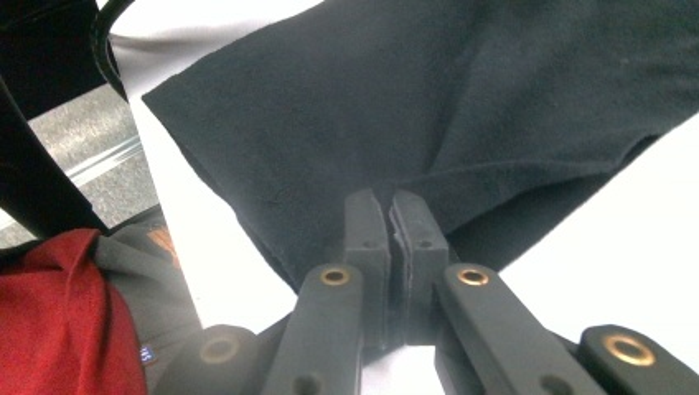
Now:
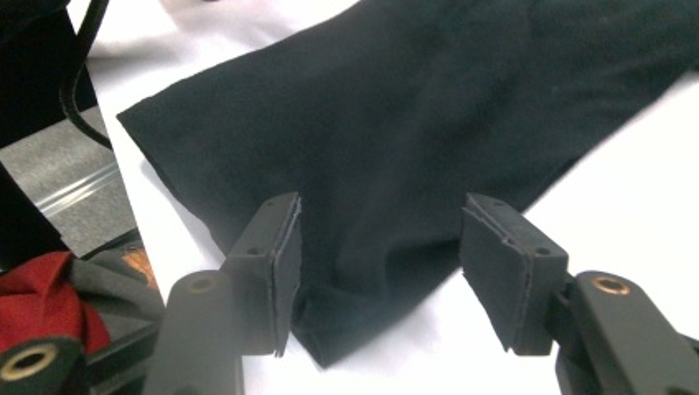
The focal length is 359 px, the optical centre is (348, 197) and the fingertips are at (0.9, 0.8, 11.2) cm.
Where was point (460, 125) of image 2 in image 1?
[517, 94]
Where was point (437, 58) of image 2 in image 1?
[486, 31]
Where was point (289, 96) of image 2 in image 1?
[333, 74]
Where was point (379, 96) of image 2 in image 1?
[429, 73]
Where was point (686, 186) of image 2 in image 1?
out of view
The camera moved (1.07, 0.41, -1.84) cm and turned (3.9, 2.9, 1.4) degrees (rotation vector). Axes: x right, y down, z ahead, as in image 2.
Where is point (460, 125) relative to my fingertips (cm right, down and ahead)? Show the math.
In image 1: (517, 94)
Lens distortion: small
Without the rotation = (517, 94) rotated by (-3.9, -2.9, -1.4) degrees = (491, 118)
Shift in x = 491 - 460 = 31 px
Pixels from centre = 491 - 348 = 143 px
Depth = (focal length * move right - pixels from centre * move ahead) / shift = (359 * 1.07 - 143 * (-1.84)) / 31 = (384.13 - (-263.12)) / 31 = 647.25 / 31 = 20.9 cm
Right of the camera = (x - centre x) * depth / focal length = (460 - 348) * 20.9 / 359 = 6.5 cm
Down from the camera = (y - centre y) * depth / focal length = (125 - 197) * 20.9 / 359 = -4.2 cm
From the fingertips = (right, down, depth) - fingertips = (6.5, -4.2, 20.9) - (0.9, 0.8, 11.2) = (5.6, -5.0, 9.7) cm
Between the fingers? no
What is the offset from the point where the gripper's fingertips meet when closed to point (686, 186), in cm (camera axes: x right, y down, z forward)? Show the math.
In image 1: out of view, so can't triangulate
Estimated depth ~ 17.5 cm
Right of the camera ~ 16.7 cm
Down from the camera ~ -0.5 cm
From the fingertips = (right, down, depth) - fingertips = (16.7, -0.5, 17.5) - (0.9, 0.8, 11.2) = (15.8, -1.3, 6.3) cm
Between the fingers? no
